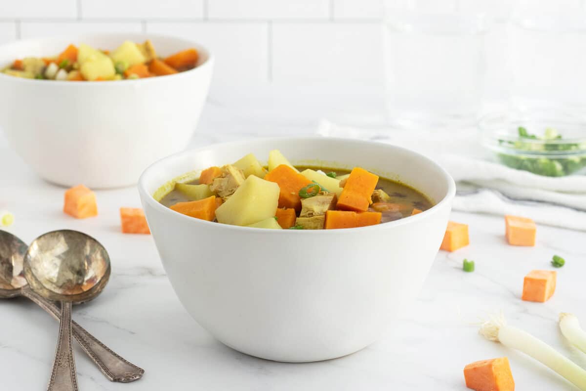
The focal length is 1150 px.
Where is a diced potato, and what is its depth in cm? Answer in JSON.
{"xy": [249, 203], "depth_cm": 53.3}
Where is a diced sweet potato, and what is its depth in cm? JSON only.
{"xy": [351, 219], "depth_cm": 52.9}
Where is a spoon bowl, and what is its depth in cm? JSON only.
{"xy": [67, 266], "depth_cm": 60.1}
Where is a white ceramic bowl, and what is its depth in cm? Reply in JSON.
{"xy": [300, 264], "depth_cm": 49.9}
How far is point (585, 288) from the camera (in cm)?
62.7
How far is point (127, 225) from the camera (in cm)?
69.3
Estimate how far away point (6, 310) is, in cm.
59.6
